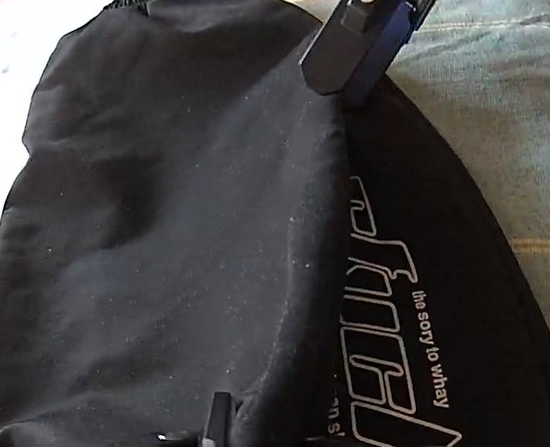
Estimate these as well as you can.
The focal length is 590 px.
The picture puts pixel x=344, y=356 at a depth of 8 inches.
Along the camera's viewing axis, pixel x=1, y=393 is 8 inches out.
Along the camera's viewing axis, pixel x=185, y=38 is 13 inches out.
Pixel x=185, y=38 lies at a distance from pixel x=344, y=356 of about 8 inches.
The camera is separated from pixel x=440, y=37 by 13 inches.
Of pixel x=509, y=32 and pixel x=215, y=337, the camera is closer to pixel x=215, y=337.
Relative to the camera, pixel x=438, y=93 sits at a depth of 12 inches.
